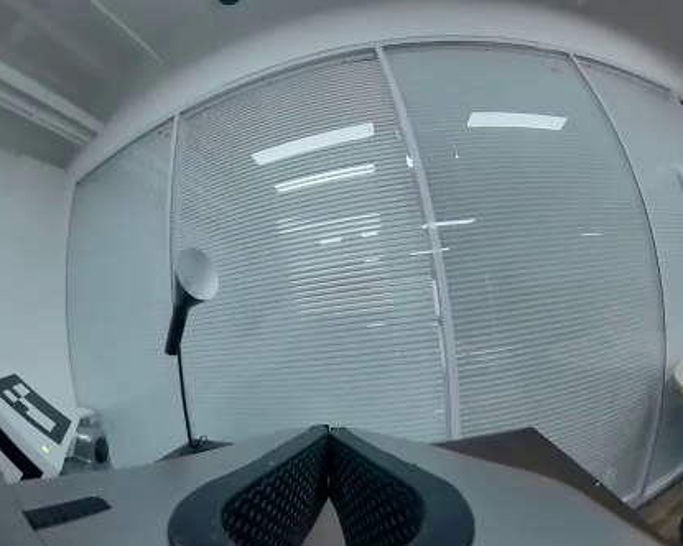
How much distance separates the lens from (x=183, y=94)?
1.079 metres

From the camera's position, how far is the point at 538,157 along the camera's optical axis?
773mm

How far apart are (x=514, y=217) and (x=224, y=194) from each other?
1.074 m

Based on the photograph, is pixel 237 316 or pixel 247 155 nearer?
pixel 237 316

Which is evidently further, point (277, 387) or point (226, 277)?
point (226, 277)

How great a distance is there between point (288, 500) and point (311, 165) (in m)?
0.966

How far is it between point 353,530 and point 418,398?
2.496ft

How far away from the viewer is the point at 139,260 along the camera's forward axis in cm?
97.3

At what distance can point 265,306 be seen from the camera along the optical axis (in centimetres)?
84.4

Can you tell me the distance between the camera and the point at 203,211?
0.947m

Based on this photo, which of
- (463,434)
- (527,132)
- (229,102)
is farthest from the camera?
(229,102)

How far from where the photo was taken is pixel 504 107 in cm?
82.0

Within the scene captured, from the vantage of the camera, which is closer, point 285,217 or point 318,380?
point 318,380

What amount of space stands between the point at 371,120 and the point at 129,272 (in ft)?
4.135

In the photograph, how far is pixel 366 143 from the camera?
2.889 ft

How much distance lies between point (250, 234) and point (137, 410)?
1.022 metres

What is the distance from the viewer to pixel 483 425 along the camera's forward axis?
26.28 inches

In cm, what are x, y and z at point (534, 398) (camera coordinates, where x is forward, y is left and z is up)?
(65.4, -65.6, -40.2)

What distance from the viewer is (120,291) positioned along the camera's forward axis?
0.972m

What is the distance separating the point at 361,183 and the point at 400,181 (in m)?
0.135

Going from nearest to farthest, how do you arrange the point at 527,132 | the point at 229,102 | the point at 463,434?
1. the point at 463,434
2. the point at 527,132
3. the point at 229,102

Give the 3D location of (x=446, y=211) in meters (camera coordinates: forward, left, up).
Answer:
(0.795, -0.348, 0.209)

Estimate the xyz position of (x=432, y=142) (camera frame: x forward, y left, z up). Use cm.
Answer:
(83.9, -32.5, 47.7)
